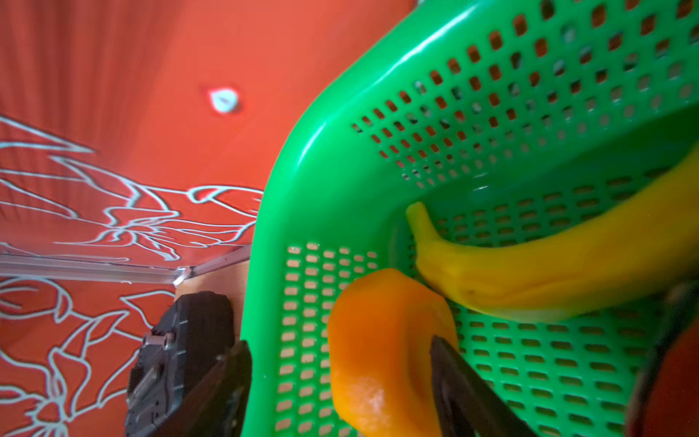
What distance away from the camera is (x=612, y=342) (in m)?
0.10

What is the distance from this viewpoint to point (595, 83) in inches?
3.76

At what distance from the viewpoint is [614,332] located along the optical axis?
100mm

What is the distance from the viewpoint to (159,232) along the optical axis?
0.36m

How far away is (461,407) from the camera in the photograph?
71 millimetres

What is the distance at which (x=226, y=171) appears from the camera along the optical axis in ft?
0.71

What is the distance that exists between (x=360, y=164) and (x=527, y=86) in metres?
0.09

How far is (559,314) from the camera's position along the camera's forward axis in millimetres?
99

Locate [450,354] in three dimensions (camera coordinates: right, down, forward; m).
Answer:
(0.036, 0.044, 0.081)

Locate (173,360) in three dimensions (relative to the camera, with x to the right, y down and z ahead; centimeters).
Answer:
(-20.3, 16.9, 29.5)

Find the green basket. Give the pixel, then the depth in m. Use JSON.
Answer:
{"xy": [341, 152], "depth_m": 0.142}

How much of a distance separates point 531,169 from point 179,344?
0.38 metres

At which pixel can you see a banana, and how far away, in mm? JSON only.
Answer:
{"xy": [530, 272], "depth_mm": 100}

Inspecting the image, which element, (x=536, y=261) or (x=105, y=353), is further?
(x=105, y=353)

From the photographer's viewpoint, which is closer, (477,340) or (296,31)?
(296,31)

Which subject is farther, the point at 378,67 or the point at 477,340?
the point at 477,340

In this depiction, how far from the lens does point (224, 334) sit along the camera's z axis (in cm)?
32.5

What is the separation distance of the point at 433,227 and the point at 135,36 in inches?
7.00

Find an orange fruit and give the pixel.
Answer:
[386, 341]

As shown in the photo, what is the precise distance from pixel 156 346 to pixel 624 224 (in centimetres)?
48.3
